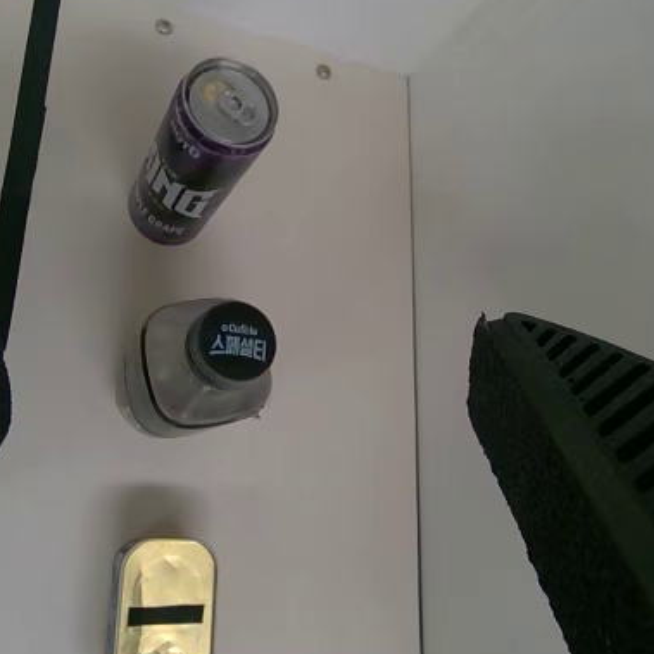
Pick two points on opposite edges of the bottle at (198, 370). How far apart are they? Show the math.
Actual size ≈ 6.6 cm
Edges: (198, 301), (198, 430)
Apparent size = 430 - 301 = 129 px
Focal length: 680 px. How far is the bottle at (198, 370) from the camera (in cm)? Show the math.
Distance = focal length × actual size / apparent size = 680 × 6.6 / 129 = 34.8 cm
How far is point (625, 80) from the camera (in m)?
0.386
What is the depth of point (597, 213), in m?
0.393
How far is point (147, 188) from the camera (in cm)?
43.2
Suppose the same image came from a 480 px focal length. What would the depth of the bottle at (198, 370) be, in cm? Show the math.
Distance = focal length × actual size / apparent size = 480 × 6.6 / 129 = 24.6 cm
